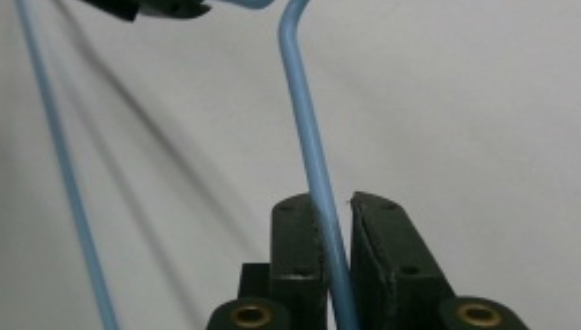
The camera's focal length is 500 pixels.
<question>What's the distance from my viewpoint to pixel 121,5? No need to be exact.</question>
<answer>16 centimetres</answer>
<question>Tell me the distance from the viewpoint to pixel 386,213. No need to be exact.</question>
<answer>9 centimetres</answer>
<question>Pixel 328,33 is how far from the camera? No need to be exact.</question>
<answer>26 centimetres</answer>
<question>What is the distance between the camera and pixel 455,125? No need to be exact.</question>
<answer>23 centimetres</answer>
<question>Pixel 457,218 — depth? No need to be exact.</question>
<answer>20 centimetres</answer>
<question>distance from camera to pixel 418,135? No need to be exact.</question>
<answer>23 centimetres</answer>
